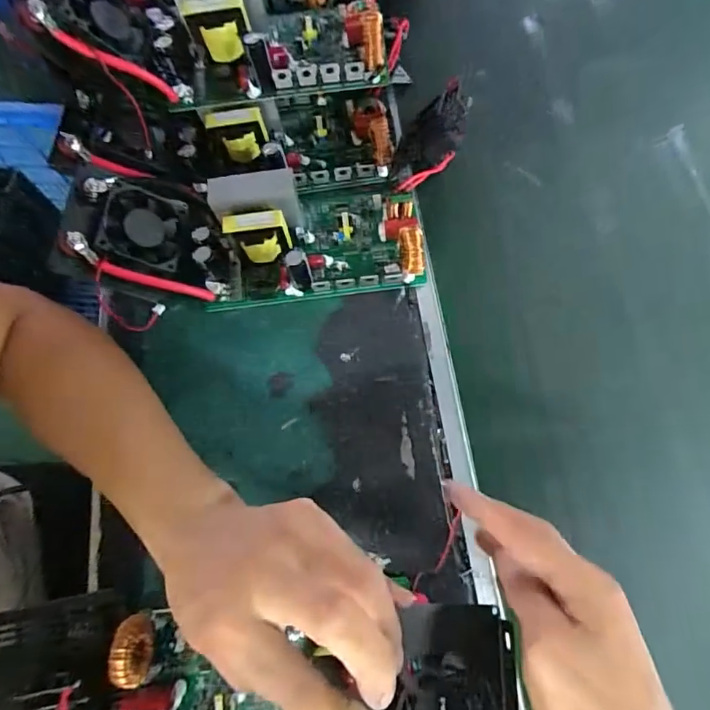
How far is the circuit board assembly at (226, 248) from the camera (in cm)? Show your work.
Edges: (60, 232), (427, 262)
Real size ≈ 30.6 cm
Apparent size = √((427 - 60)² + (262 - 232)²) = 368 px
Focal length ≈ 480 px
Distance = focal length · real size / apparent size = 480 · 30.6 / 368 = 39.9 cm
